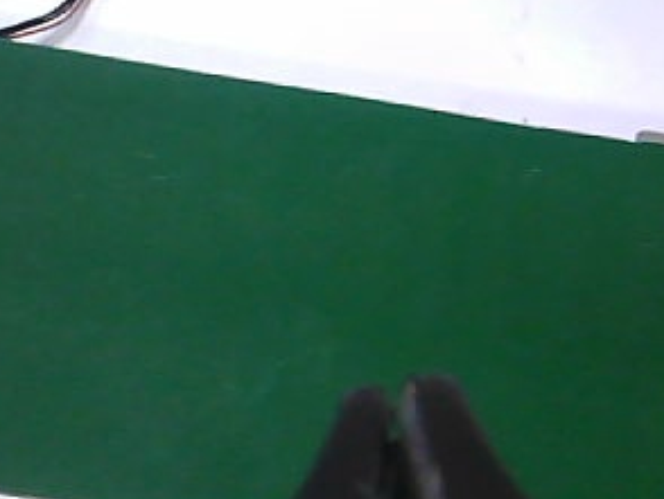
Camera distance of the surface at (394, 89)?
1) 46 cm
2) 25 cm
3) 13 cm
1) 46 cm
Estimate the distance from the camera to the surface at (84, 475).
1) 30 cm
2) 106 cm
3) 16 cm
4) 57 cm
1) 30 cm
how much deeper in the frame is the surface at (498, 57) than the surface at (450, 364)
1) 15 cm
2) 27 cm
1) 15 cm
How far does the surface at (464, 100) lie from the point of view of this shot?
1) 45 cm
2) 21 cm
1) 45 cm
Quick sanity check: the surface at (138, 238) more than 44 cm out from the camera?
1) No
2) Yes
1) No
